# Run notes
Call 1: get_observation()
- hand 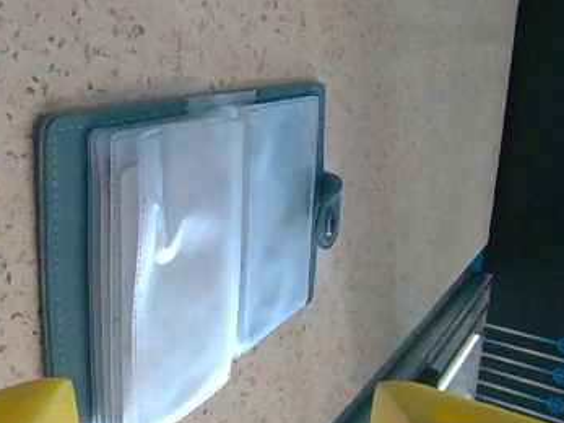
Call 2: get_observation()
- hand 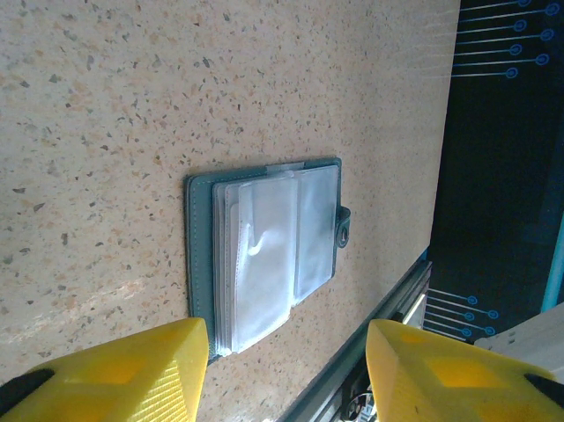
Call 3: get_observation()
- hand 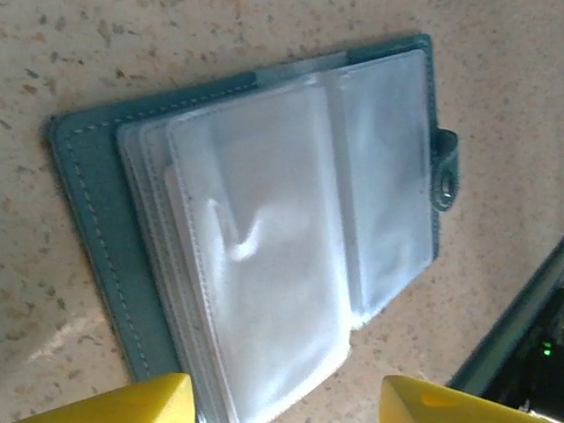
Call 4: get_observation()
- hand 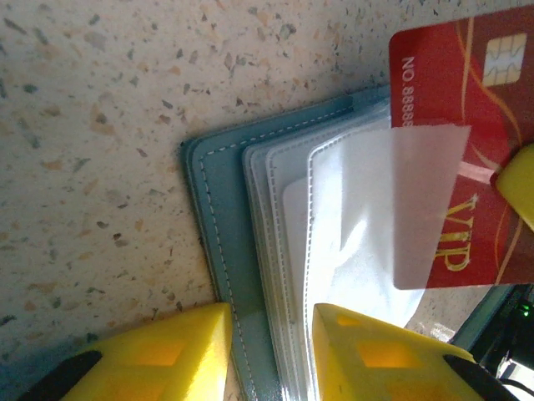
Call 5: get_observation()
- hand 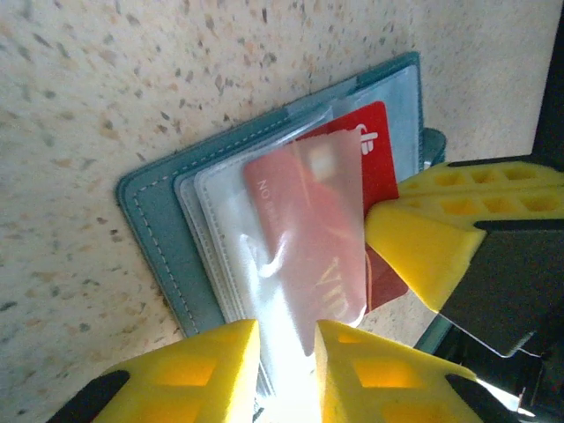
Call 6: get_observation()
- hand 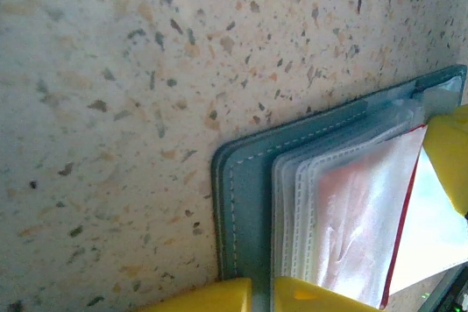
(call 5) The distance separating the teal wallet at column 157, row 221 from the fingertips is 0.05 meters.
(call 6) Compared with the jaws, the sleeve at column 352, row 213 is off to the right.
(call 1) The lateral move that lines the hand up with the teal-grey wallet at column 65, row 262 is 0.04 meters to the left.
